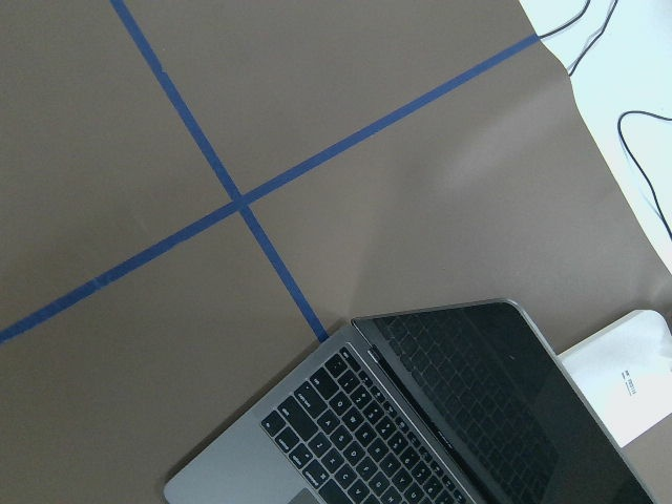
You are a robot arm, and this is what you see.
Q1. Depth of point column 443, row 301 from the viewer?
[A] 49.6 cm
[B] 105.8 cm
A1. A

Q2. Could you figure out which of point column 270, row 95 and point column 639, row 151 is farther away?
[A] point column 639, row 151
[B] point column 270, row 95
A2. A

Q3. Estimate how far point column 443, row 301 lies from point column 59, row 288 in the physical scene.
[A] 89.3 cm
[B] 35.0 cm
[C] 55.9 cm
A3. B

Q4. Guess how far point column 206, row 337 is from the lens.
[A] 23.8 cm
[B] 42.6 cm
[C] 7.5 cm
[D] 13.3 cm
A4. B

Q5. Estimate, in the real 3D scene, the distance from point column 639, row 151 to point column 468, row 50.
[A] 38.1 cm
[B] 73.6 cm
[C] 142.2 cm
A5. A

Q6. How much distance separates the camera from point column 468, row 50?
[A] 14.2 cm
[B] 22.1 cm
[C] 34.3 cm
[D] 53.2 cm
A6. D

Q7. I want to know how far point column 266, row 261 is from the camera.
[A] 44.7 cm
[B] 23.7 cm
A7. A

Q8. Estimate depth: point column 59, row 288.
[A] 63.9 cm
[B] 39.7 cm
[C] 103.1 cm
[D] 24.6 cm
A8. B

